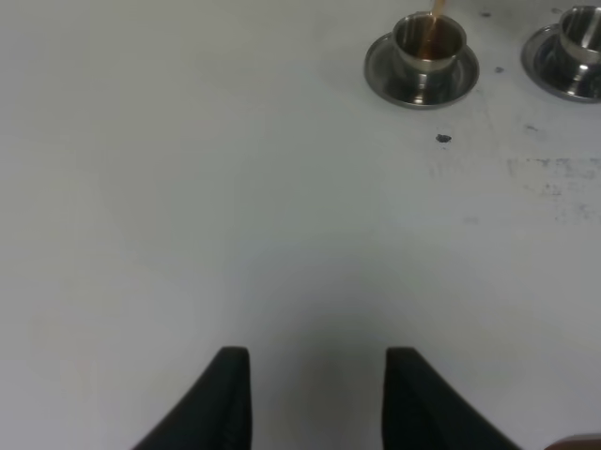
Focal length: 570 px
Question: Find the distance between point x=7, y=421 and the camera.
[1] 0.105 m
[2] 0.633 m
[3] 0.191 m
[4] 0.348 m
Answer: 4

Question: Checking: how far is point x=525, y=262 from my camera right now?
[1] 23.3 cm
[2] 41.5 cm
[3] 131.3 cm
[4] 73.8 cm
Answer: 2

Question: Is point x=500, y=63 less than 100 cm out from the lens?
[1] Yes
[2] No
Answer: 1

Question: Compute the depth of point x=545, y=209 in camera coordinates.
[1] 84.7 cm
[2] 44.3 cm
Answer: 2

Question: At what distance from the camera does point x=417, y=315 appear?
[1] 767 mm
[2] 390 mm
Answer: 2

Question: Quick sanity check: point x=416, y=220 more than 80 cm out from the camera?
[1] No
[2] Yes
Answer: 1

